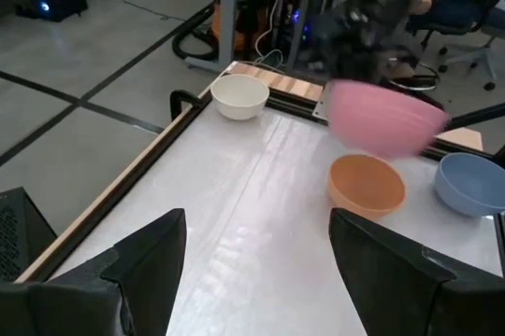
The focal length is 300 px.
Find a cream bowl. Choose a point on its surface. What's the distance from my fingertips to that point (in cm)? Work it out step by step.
Where the fingertips would meet: at (258, 224), depth ≈ 11.0 cm
Cream bowl: at (238, 96), depth ≈ 86.0 cm
Ahead = object depth - fingertip depth = 86.0 - 11.0 = 75.0 cm
Right of the fingertips ≈ 1.5 cm
Down from the fingertips ≈ -23.1 cm
Straight-line distance = sqrt(ahead^2 + right^2 + down^2) = sqrt(75.0^2 + 1.5^2 + (-23.1)^2) = 78.5 cm
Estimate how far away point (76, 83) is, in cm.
238.2
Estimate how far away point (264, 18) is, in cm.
276.9
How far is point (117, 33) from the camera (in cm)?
306.9
